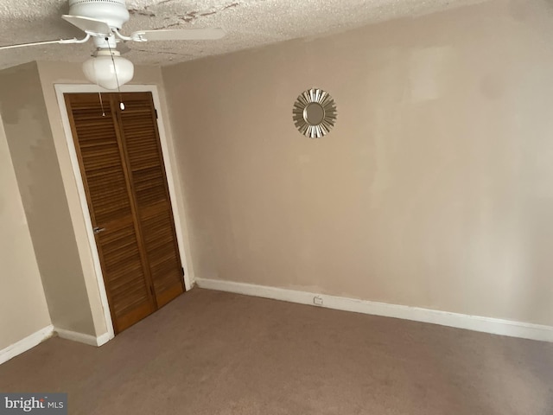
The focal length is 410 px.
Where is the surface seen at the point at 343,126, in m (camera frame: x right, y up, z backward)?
(0.52, 0.62, -3.14)

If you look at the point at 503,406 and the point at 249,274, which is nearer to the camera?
the point at 503,406

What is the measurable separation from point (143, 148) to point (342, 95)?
1813 mm

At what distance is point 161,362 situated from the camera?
3014 millimetres

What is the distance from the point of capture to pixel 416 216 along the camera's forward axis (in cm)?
304

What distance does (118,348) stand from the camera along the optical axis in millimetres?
3234

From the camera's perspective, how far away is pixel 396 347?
114 inches

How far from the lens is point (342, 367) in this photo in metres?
2.77

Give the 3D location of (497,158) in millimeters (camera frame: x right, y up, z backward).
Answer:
(1466, 324, -2709)

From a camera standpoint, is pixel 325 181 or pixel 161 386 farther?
pixel 325 181

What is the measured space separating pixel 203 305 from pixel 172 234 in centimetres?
76

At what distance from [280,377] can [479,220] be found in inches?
68.6

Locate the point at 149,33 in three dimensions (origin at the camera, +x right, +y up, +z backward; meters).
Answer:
(-0.52, 0.71, -1.67)

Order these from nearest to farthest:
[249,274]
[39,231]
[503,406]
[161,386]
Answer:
[503,406], [161,386], [39,231], [249,274]

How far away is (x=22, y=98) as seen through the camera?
2.98 metres

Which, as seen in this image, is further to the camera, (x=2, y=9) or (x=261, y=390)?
(x=261, y=390)

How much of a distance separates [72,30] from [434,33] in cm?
221

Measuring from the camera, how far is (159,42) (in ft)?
8.89

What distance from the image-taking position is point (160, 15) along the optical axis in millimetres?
2018

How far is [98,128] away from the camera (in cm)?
324

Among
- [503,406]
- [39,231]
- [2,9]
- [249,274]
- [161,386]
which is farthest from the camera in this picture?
[249,274]

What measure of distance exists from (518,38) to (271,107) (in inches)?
70.1

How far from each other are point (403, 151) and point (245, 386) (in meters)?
1.96
